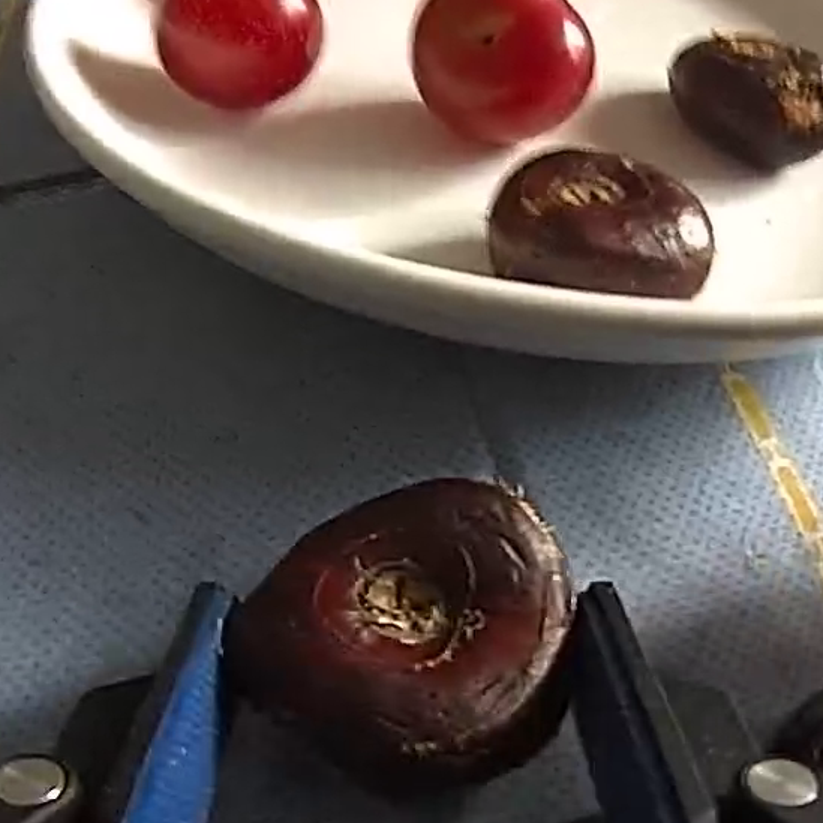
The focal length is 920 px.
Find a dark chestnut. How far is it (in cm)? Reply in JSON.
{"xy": [760, 101], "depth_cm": 19.3}
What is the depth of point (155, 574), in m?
0.14
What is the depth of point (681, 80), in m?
0.21
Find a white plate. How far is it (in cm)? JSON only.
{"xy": [344, 195], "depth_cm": 19.5}
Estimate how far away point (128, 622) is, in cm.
13.5
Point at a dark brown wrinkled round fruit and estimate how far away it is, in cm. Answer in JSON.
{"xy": [402, 636], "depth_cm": 10.8}
